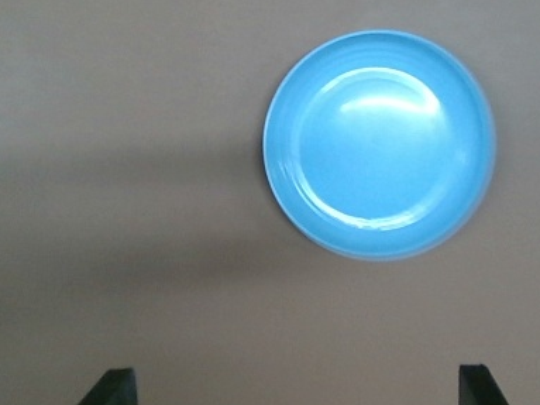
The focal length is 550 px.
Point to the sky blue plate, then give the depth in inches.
(377, 143), 19.3 in
